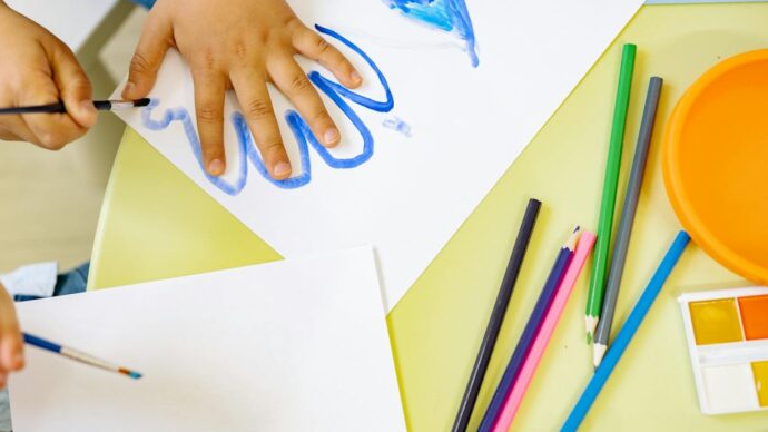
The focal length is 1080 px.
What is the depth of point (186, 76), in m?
0.674
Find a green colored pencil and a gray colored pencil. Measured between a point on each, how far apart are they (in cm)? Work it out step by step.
Green colored pencil: at (609, 190), depth ≈ 62.0 cm
Gray colored pencil: at (626, 219), depth ≈ 61.7 cm
Difference across the image ≈ 1.9 cm
Depth difference = 62.0 − 61.7 = 0.3 cm
Distance = √(difference across the image² + depth difference²) = √(1.9² + 0.3²) = 1.9 cm
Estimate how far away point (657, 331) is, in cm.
60.7
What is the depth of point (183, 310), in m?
0.619
